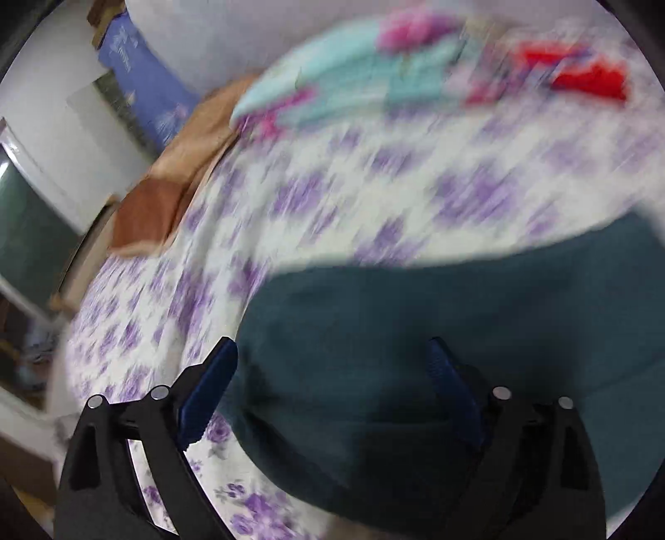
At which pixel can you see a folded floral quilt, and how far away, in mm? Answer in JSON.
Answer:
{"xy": [345, 79], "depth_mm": 255}

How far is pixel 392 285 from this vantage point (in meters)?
0.135

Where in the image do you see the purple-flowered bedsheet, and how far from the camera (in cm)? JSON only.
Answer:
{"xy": [316, 200], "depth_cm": 22.2}

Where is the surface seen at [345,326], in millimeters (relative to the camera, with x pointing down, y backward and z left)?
(27, -129, -8)

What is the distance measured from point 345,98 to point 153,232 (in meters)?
0.357

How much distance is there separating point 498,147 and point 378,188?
0.114 meters

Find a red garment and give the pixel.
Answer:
[590,79]

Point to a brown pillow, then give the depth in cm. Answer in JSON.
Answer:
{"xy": [146, 212], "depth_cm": 35.2}

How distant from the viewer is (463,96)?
0.197 meters

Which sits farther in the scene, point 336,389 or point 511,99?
point 511,99

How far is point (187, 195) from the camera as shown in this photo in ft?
1.161

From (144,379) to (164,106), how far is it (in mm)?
1151

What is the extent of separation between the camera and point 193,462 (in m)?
0.123

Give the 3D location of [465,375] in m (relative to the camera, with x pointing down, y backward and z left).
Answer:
(0.036, -0.075, -0.047)

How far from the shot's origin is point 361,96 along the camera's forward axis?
0.265 metres

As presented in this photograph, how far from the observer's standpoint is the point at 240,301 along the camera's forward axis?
0.188 metres

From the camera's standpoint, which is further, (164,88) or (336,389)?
(164,88)

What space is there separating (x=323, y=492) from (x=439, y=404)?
0.068 meters

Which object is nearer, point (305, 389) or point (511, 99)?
point (305, 389)

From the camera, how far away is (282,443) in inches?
4.26

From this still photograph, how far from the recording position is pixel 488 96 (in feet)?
0.603
